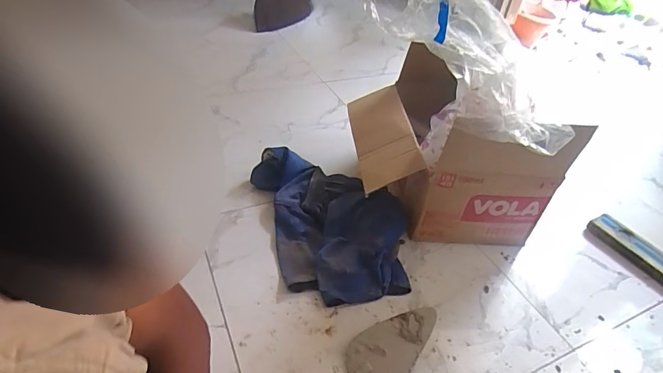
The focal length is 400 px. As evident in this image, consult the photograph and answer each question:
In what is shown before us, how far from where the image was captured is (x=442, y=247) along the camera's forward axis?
2.554 ft

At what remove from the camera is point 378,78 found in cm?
129.1

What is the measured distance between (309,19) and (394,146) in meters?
1.080

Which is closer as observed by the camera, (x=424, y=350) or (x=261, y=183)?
(x=424, y=350)

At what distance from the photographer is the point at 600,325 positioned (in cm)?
67.7

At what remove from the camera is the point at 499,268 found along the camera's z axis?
0.752m

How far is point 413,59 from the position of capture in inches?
32.78

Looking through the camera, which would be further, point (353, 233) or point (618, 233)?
point (618, 233)

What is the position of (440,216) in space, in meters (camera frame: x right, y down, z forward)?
(0.204, 0.056, 0.741)

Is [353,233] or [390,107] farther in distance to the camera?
[390,107]

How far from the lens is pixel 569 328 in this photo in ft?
2.182

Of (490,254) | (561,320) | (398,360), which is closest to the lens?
(398,360)

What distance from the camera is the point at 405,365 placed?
0.571m

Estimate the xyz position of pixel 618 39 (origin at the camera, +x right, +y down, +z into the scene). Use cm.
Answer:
(137.3, -70.1, 188.0)

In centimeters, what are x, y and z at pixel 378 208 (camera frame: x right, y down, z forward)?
(8.8, 4.1, 75.0)

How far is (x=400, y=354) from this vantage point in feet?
1.897

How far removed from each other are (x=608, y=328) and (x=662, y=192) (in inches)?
19.74

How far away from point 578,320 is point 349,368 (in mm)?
411

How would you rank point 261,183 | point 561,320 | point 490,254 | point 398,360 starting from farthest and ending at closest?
1. point 261,183
2. point 490,254
3. point 561,320
4. point 398,360

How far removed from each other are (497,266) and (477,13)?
475mm

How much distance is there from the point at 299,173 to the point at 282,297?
0.281 m

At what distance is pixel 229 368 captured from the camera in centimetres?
57.4

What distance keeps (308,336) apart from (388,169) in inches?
12.84
